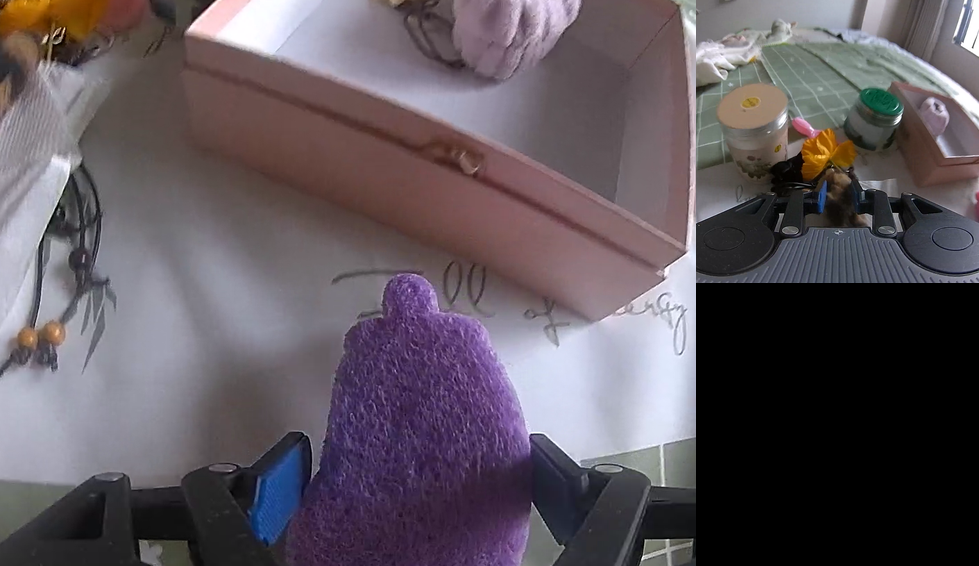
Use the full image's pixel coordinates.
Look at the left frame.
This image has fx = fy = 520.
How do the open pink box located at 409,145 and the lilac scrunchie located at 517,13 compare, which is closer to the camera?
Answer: open pink box
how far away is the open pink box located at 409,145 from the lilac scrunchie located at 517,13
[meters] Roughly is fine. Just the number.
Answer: 0.12
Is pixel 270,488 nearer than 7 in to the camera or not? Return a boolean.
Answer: true
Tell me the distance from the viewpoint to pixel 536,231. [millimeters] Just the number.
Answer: 183
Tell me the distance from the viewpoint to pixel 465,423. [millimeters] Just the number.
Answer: 114
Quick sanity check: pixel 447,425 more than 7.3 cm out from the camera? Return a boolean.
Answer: true
